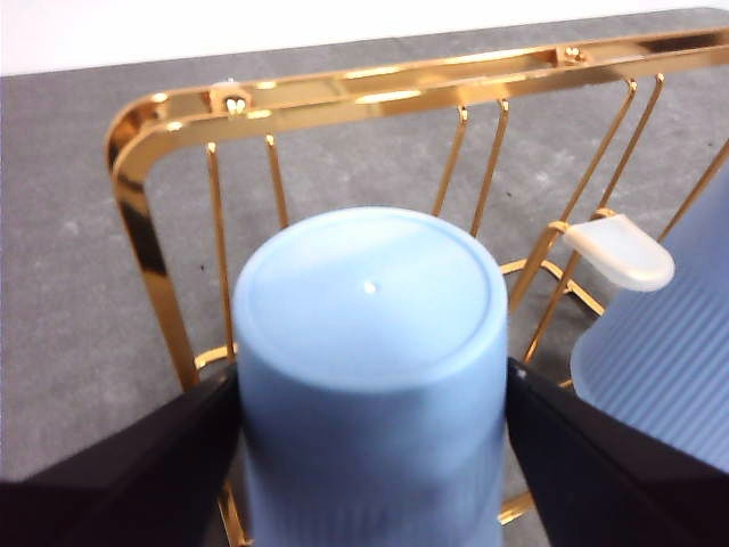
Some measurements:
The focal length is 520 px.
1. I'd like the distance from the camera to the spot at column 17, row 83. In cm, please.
44.4
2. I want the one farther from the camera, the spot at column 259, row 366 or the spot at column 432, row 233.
spot at column 432, row 233
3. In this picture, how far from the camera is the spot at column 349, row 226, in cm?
11.3
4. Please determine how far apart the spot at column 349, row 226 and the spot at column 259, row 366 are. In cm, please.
3.8
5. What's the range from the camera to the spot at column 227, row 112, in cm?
10.9
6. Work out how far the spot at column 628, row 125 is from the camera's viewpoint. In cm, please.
47.4
